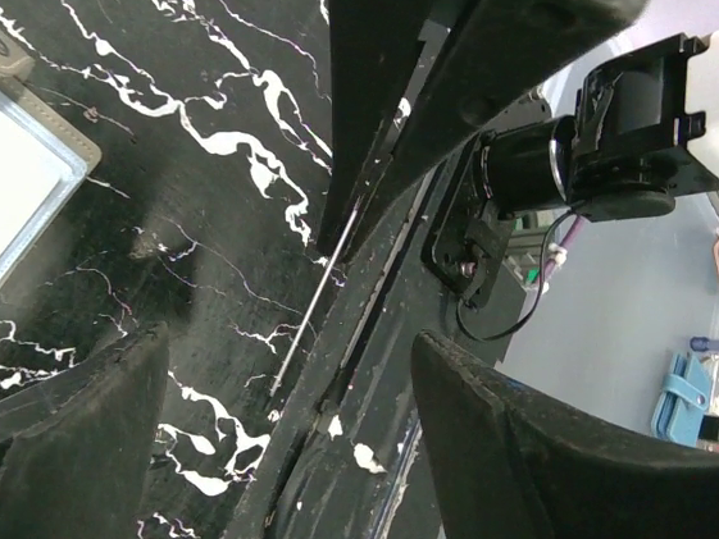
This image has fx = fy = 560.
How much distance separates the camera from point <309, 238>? 31.1 centimeters
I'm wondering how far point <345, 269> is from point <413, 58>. 21.9 centimeters
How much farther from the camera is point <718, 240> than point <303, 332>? 47.3 centimeters
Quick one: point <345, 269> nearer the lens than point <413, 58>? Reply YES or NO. NO
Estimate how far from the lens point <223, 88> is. 27.8 centimeters
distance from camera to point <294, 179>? 30.6 centimeters
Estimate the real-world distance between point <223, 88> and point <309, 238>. 9.2 centimeters
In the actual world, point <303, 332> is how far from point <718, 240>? 69.2 centimeters
